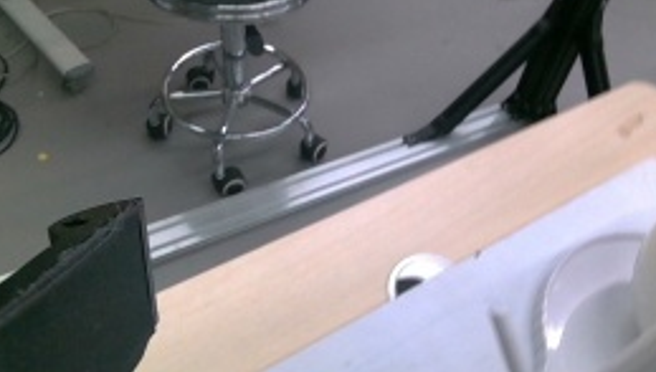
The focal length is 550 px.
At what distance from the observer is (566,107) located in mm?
1489

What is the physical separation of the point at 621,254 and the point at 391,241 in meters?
0.15

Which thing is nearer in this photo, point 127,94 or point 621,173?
point 621,173

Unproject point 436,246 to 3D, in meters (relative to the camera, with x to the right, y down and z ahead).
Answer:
(0.077, 0.043, 0.385)

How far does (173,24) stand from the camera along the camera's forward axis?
5.137 ft

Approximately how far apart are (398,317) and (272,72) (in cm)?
102.5

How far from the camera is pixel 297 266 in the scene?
1.199 ft

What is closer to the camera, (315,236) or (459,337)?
(459,337)

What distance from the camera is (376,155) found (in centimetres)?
128.8

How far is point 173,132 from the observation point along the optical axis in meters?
1.30

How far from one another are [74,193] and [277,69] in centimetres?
51.2

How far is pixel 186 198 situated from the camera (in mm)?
1175

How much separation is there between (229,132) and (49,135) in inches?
15.90

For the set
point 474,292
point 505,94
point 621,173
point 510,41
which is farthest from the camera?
point 510,41

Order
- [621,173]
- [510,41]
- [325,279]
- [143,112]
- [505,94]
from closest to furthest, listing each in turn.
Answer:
[325,279] → [621,173] → [143,112] → [505,94] → [510,41]

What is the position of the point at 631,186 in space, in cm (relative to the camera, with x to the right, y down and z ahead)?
(23.5, 0.0, 41.0)

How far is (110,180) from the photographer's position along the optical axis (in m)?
1.19

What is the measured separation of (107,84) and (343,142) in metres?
0.60

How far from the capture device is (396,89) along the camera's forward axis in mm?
1486

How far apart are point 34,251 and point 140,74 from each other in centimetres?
53.8

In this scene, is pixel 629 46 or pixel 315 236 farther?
pixel 629 46

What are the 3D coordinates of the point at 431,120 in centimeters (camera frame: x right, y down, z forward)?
(26.7, -16.9, 139.9)

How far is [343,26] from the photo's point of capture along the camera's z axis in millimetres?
1654
